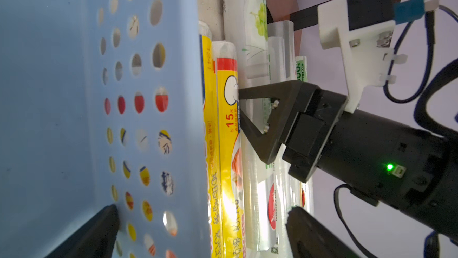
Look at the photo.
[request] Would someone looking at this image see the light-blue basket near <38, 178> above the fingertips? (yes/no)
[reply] Yes
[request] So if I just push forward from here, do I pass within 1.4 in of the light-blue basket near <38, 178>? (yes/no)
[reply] No
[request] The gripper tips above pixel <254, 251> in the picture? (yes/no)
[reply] Yes
